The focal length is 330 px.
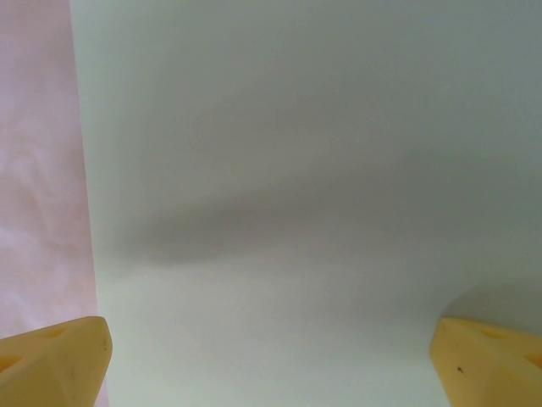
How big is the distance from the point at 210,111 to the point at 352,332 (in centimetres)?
7.4

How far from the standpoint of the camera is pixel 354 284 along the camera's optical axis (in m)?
0.092

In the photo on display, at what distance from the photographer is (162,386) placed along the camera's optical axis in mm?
124

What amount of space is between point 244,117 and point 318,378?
8.2cm

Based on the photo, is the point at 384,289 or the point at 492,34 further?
the point at 384,289

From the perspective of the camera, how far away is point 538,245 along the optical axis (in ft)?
0.254

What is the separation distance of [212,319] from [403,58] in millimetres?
92

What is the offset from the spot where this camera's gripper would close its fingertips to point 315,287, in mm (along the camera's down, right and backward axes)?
(-12, 12, -2)

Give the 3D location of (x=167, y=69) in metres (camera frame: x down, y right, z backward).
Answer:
(-0.037, -0.028, -0.089)

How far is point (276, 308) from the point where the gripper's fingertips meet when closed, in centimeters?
0.9

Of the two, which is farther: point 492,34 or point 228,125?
point 228,125

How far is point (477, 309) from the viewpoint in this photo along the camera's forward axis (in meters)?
0.085

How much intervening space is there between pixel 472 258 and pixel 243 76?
73mm

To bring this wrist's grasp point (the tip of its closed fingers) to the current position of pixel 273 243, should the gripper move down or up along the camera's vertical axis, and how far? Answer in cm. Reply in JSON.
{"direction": "up", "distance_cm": 2.5}

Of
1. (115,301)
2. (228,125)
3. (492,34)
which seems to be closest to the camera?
(492,34)

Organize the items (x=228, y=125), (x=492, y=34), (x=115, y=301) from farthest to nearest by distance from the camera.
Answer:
1. (x=115, y=301)
2. (x=228, y=125)
3. (x=492, y=34)

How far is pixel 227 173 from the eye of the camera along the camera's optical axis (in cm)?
9.3

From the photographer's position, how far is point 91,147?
102mm

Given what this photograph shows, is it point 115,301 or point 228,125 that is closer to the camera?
point 228,125

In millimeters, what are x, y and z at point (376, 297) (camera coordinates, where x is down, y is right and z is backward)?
(25, 29, -92)

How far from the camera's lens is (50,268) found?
12.2cm

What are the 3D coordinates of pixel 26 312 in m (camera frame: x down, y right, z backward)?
(0.042, -0.099, -0.133)

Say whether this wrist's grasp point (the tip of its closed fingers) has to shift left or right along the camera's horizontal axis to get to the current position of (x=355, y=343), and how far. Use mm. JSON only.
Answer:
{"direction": "right", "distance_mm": 24}

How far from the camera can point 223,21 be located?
0.082m

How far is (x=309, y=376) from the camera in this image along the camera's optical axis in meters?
0.105

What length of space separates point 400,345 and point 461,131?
0.060m

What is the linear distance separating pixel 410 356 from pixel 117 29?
0.122 meters
